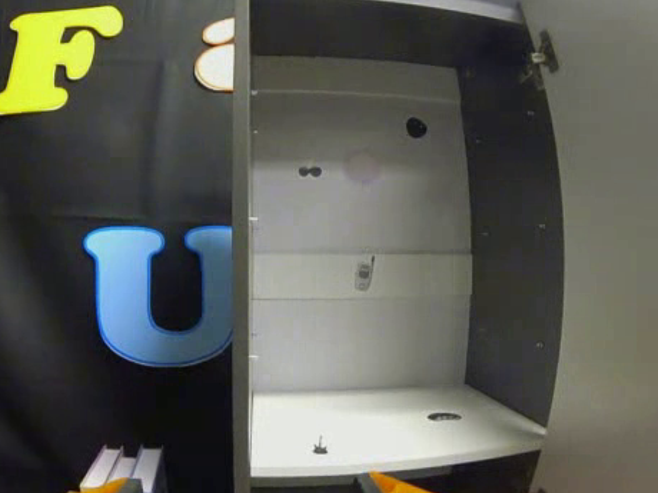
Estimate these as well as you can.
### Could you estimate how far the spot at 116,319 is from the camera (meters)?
About 0.748 meters

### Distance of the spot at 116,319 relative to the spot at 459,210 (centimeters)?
About 62.9 centimeters

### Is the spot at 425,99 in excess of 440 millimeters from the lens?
Yes

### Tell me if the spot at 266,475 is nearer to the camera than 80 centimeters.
Yes

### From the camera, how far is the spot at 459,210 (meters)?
About 0.711 meters

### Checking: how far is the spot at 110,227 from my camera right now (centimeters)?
About 76.4 centimeters

